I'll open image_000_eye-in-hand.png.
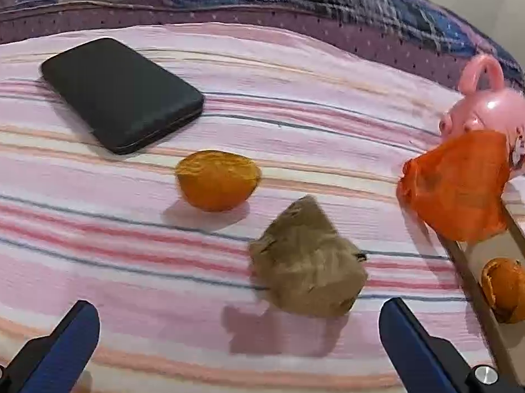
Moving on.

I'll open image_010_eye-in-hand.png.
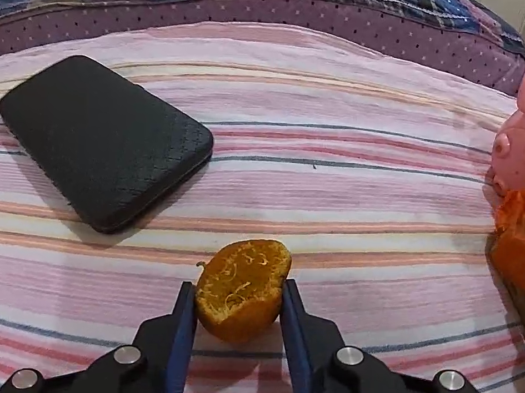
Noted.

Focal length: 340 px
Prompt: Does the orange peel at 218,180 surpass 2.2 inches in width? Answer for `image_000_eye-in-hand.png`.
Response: No.

